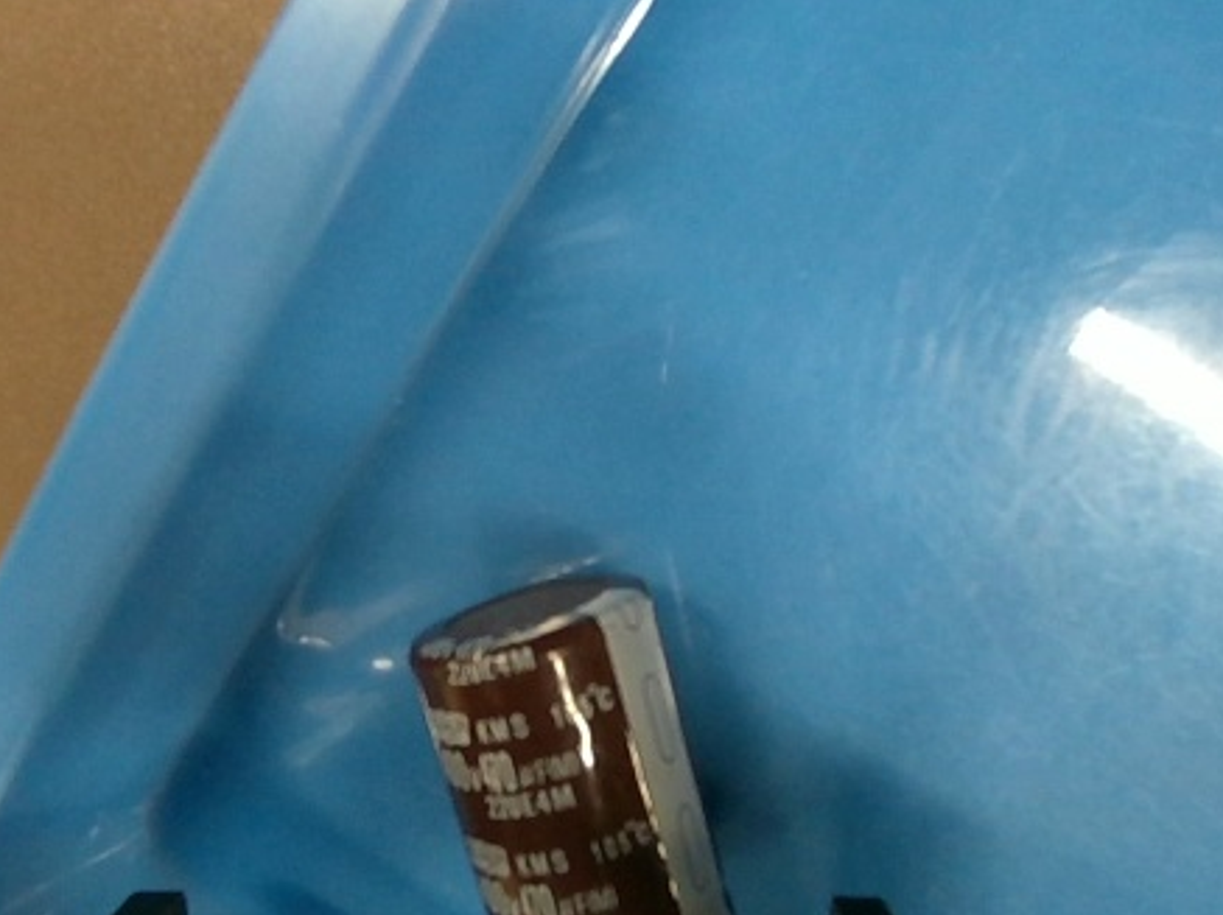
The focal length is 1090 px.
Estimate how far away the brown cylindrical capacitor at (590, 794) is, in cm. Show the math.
Real size ≈ 2.7 cm
Edges: (462, 831), (688, 767)
Size in pixels = √((688 - 462)² + (831 - 767)²) = 235 px
Depth = focal length × real size / size in pixels = 1090 × 2.7 / 235 = 12.5 cm
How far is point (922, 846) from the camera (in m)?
0.14
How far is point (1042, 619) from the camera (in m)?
0.14
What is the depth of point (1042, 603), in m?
0.14
